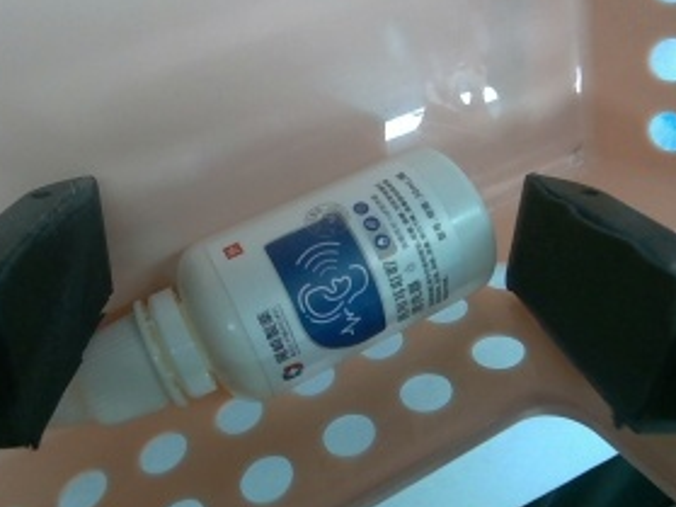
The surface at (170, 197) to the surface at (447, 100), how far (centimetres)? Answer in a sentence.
That's roughly 6.2 cm.
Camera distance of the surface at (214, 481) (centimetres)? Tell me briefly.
Roughly 8.6 cm.
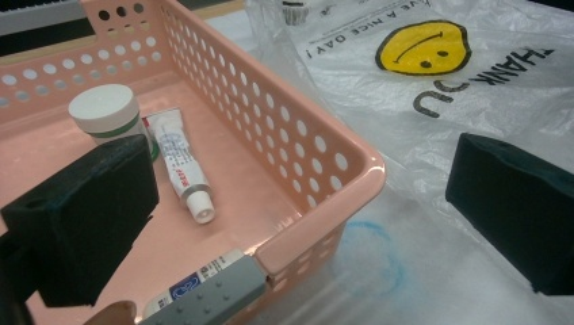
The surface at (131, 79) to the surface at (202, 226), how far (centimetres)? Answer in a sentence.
That's roughly 19.7 cm.
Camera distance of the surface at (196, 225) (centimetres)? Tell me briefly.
Roughly 19.4 cm.
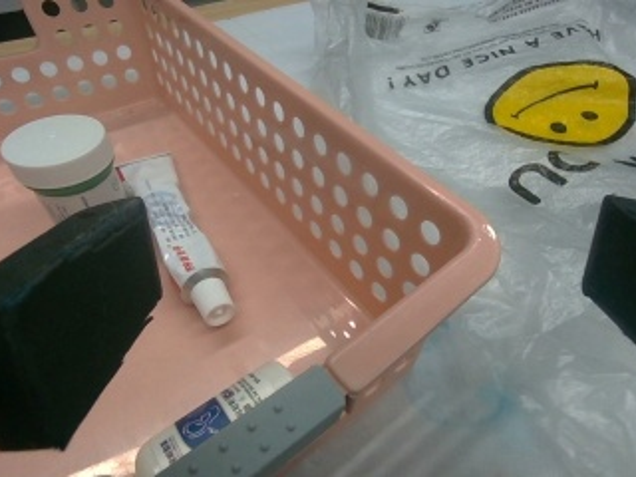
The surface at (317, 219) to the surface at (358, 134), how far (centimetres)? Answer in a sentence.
That's roughly 5.6 cm.
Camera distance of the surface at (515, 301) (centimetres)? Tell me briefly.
Roughly 20.4 cm.
